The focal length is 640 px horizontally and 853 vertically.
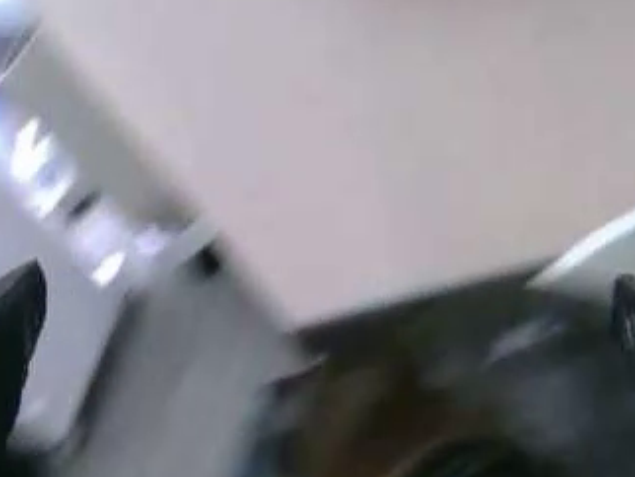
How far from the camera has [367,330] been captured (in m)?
0.89

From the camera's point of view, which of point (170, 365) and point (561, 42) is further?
point (170, 365)

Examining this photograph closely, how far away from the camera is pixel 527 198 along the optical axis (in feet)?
2.17

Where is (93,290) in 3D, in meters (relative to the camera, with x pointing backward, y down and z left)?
(-1.349, 0.086, 0.489)

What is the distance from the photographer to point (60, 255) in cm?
131.4

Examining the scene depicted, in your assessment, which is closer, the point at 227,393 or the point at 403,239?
the point at 403,239

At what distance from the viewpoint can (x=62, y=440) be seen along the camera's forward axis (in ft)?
4.10

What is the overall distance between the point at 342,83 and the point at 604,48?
229 millimetres

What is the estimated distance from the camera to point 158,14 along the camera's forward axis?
65.7cm

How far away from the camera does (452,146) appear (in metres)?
0.65

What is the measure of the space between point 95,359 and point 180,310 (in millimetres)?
200

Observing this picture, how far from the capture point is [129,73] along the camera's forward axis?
28.47 inches

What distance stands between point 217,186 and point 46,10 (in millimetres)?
251

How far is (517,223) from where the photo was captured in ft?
2.24

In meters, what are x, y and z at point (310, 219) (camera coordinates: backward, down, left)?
(-0.784, -0.016, 0.011)

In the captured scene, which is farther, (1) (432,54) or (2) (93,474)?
(2) (93,474)

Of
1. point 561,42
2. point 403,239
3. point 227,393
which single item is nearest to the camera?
point 561,42

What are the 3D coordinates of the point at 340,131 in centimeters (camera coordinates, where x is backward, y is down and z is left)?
(-68.0, -8.4, -2.2)

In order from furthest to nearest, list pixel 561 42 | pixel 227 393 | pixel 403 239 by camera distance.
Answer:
pixel 227 393 > pixel 403 239 > pixel 561 42

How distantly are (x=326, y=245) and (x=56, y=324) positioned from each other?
29.49 inches

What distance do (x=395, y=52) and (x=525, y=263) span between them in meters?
0.24

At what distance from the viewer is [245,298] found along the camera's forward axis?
46.61 inches

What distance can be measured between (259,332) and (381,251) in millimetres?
380
